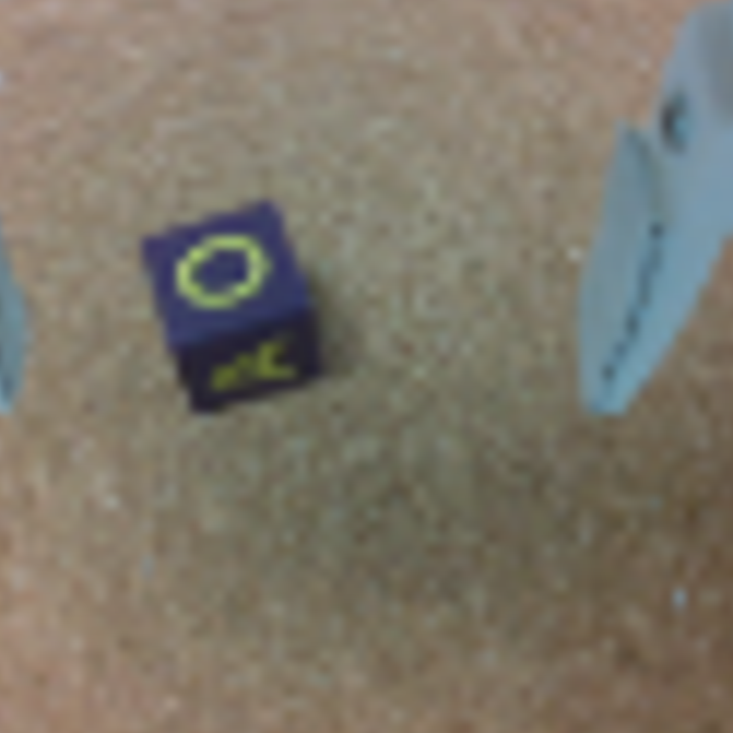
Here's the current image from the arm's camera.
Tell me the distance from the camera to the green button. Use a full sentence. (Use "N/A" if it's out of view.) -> N/A
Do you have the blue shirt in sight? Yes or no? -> no
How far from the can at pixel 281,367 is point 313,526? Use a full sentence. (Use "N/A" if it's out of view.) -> N/A
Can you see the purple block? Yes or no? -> yes
